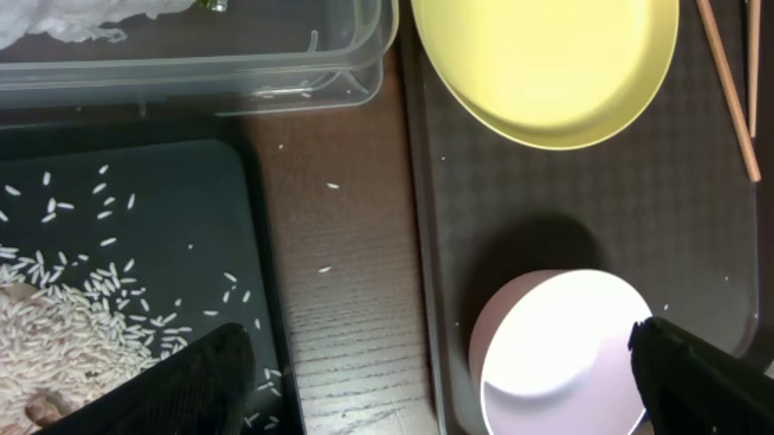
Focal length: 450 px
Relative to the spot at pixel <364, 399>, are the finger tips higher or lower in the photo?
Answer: higher
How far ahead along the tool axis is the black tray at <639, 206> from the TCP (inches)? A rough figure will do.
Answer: 8 in
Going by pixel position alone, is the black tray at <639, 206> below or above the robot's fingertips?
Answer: above
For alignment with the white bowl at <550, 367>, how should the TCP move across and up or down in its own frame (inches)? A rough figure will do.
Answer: right 3 in; down 7 in
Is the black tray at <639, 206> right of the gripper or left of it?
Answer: right
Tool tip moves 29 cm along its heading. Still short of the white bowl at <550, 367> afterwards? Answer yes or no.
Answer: no
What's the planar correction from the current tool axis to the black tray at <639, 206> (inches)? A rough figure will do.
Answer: right 6 in; down 3 in
